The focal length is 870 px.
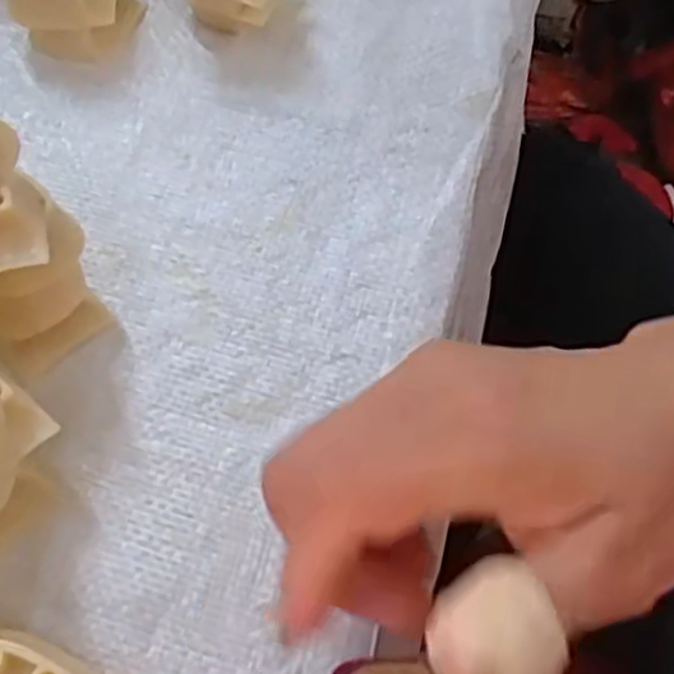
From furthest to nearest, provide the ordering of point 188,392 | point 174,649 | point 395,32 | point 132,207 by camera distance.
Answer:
1. point 395,32
2. point 132,207
3. point 188,392
4. point 174,649

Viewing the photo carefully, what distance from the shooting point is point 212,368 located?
29.5cm

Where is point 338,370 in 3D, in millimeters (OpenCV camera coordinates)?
(0, 11, 296)

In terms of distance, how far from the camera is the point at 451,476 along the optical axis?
17.4 centimetres

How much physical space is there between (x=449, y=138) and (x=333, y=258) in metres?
0.07

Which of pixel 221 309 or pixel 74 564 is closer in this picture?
pixel 74 564

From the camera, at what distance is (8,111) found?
348 mm

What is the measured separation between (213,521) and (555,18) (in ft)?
3.80

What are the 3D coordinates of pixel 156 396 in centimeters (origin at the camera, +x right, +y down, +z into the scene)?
(-6.1, 2.0, 29.0)

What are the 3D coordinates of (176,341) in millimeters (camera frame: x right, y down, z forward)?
(-56, 1, 300)

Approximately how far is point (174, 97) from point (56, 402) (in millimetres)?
138

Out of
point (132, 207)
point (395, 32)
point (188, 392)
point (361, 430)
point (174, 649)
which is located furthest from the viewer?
point (395, 32)

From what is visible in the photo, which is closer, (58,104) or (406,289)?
(406,289)

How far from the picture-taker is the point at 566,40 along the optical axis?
1.25 metres

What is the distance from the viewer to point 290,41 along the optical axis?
365 millimetres

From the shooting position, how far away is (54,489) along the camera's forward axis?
0.28 m

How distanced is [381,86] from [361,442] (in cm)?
21.0

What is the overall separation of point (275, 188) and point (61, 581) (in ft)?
0.52

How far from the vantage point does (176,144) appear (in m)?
0.34

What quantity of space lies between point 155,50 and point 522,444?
26.3cm

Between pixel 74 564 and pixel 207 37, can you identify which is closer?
pixel 74 564

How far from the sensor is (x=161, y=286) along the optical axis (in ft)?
1.02

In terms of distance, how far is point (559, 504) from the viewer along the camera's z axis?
176 millimetres
